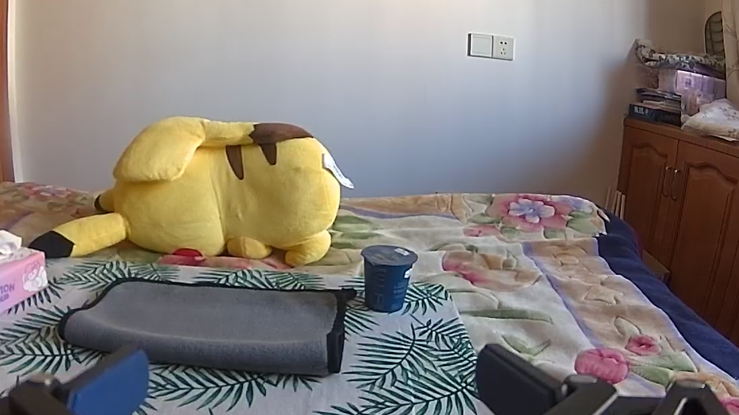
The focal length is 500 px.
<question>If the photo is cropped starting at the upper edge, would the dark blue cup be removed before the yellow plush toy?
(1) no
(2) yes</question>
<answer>1</answer>
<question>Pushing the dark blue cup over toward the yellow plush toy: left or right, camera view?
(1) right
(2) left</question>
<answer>2</answer>
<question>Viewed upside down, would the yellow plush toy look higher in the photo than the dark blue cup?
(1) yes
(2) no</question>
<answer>2</answer>
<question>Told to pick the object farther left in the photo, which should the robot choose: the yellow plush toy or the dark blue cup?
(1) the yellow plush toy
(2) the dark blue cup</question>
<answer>1</answer>
